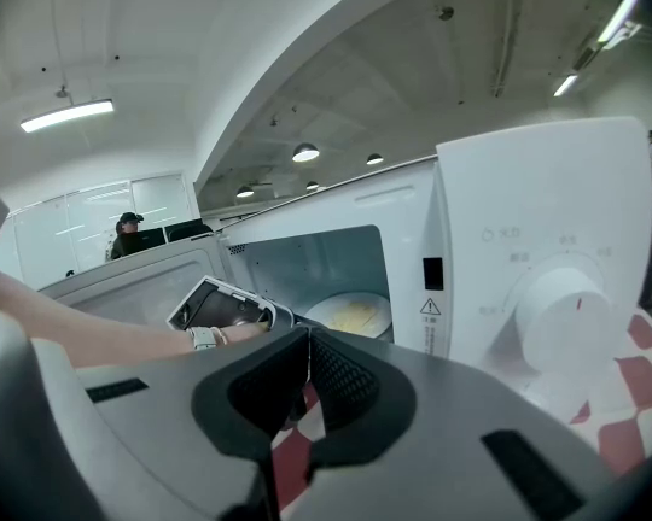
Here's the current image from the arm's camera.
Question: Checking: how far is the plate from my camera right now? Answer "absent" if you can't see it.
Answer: 0.30 meters.

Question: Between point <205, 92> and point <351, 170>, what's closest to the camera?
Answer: Point <205, 92>.

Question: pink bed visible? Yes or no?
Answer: No.

